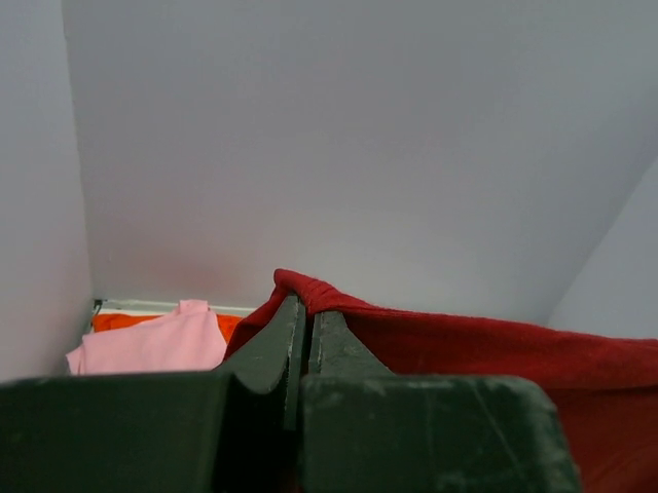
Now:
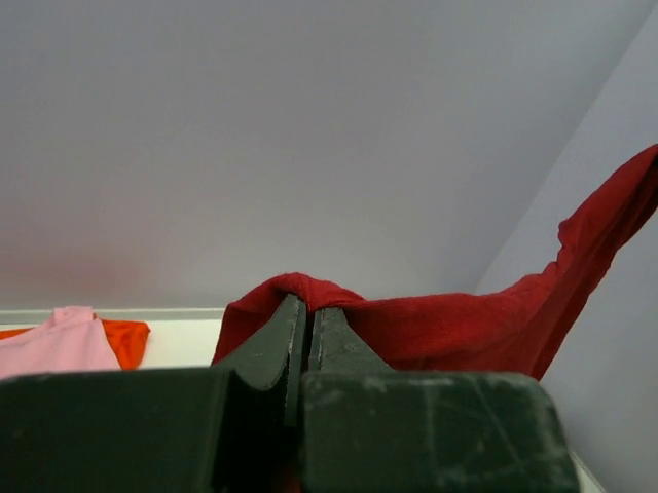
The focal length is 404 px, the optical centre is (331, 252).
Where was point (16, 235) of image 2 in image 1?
[158, 242]
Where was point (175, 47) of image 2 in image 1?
[283, 95]
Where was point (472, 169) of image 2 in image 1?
[544, 191]
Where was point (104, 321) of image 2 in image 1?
[217, 315]
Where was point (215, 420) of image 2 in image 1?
on the gripper
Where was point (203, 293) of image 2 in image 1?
hidden
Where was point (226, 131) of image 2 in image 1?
[319, 160]
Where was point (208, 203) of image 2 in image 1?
[301, 220]
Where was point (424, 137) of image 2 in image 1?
[494, 161]
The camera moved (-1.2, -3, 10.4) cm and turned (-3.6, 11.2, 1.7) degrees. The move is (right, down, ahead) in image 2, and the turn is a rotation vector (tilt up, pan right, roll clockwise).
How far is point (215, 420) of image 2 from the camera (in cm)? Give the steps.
In image 1: it moves with the camera, so can't triangulate
Depth ≈ 3.6 cm
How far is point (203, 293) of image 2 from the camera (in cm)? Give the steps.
In image 1: hidden, so can't triangulate
Depth ≈ 82.9 cm
